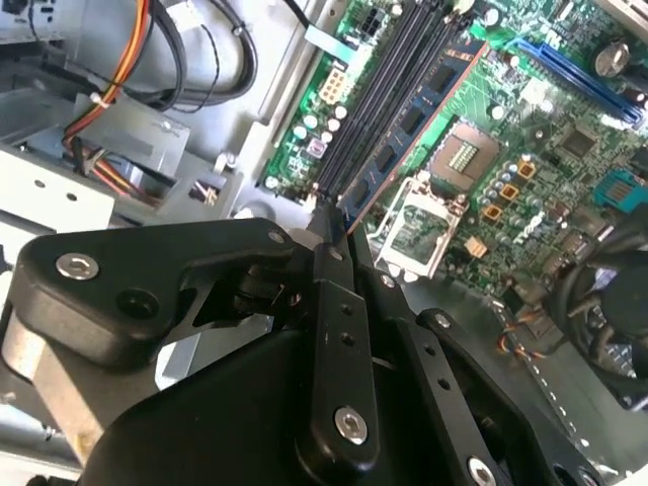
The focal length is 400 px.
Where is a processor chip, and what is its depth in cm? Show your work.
Pixel: (467, 154)
Opposite edges: (447, 181), (480, 133)
Apparent span = √((480 − 447)² + (181 − 133)²) = 58 px
Actual span ≈ 3.9 cm
Distance from the camera = focal length × actual span / apparent span = 400 × 3.9 / 58 = 26.9 cm
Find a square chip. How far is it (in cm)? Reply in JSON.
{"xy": [577, 144], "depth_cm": 27.9}
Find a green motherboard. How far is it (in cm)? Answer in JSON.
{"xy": [541, 147], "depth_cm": 28.1}
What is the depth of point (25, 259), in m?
0.065
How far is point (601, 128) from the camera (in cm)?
27.6
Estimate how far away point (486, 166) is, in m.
0.285
